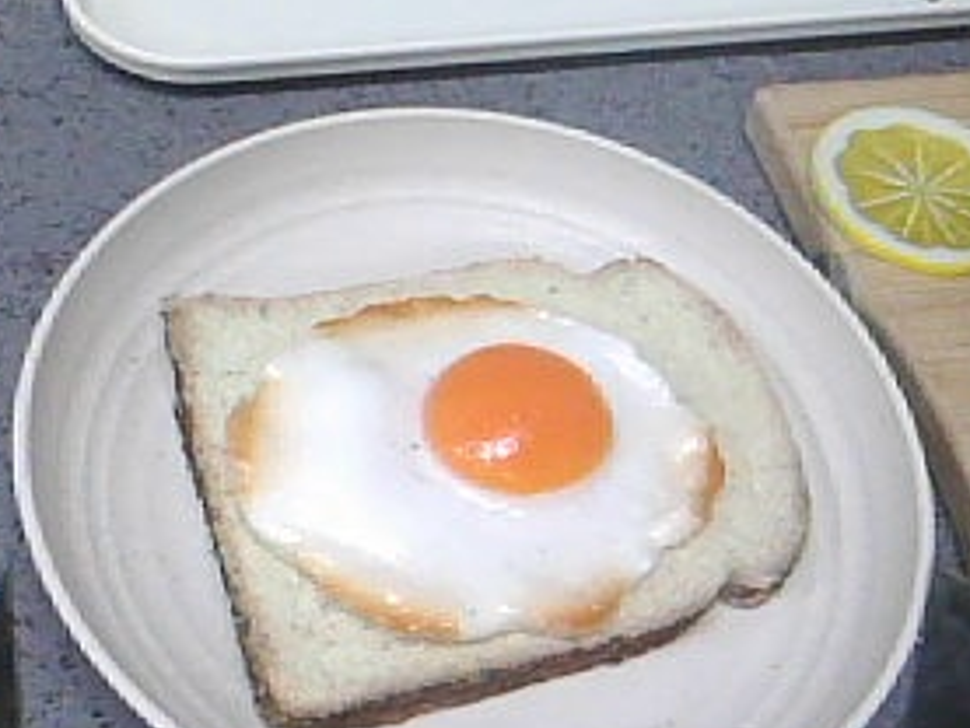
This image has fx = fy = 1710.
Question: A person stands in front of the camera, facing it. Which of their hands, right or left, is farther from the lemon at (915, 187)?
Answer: Right.

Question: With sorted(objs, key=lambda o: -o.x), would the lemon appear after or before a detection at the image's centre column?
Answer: Before.

